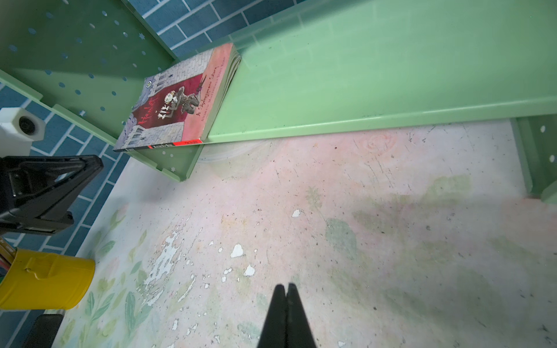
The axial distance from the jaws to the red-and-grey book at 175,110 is 207mm.
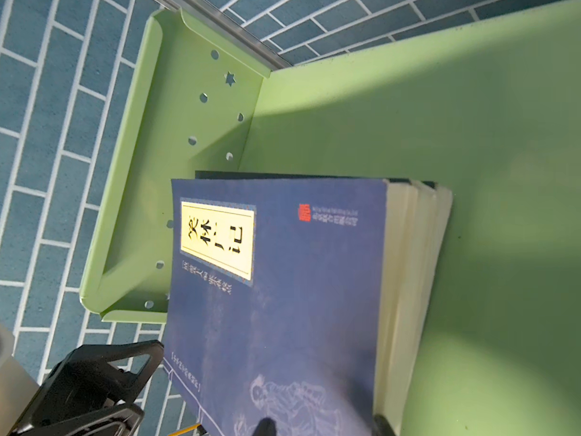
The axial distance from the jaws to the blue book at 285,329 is 37mm.
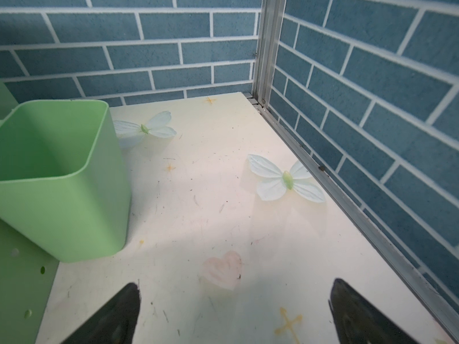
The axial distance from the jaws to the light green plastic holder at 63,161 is 116mm.
